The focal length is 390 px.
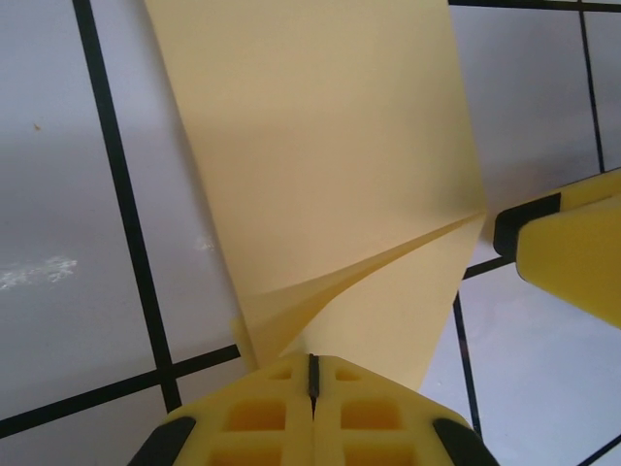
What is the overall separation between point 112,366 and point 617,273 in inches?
4.66

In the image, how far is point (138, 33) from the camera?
0.321 ft

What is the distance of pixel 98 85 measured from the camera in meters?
0.094

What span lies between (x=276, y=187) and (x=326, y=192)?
0.054 ft

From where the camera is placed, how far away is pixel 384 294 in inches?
4.93

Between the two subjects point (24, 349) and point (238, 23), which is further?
point (238, 23)

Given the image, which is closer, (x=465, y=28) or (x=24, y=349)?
(x=24, y=349)

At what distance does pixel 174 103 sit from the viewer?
0.101 m

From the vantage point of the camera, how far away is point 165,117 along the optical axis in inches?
3.95

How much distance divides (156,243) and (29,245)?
28 millimetres

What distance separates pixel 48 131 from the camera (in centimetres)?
9.0

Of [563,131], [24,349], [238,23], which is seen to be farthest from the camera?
[563,131]

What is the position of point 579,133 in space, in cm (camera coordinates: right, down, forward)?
(12.1, -4.6, 17.0)

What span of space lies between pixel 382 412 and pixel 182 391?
5.7 cm

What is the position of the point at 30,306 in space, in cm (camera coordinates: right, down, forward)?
(-6.5, 1.6, 8.8)

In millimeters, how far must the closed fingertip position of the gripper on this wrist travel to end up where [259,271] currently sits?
33

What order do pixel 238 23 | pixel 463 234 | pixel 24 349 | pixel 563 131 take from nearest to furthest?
pixel 24 349
pixel 238 23
pixel 463 234
pixel 563 131

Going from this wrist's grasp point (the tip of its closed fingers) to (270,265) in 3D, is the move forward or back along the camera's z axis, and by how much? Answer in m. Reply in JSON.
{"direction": "forward", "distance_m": 0.018}

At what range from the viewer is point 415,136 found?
0.437 ft

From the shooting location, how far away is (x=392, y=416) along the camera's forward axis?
0.230 feet

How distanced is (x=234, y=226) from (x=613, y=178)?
0.124 meters

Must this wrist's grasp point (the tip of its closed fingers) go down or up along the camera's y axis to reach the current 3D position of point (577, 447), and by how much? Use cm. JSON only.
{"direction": "down", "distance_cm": 5.9}

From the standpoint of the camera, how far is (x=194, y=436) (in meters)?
0.060

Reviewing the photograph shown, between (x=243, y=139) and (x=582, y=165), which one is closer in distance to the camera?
(x=243, y=139)

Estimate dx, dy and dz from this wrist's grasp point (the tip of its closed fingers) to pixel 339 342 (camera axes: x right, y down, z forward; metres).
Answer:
(0.008, -0.001, 0.024)

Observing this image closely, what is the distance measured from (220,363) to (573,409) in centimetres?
15.9

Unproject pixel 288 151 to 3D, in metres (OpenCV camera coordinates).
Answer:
(-0.006, -0.025, 0.114)
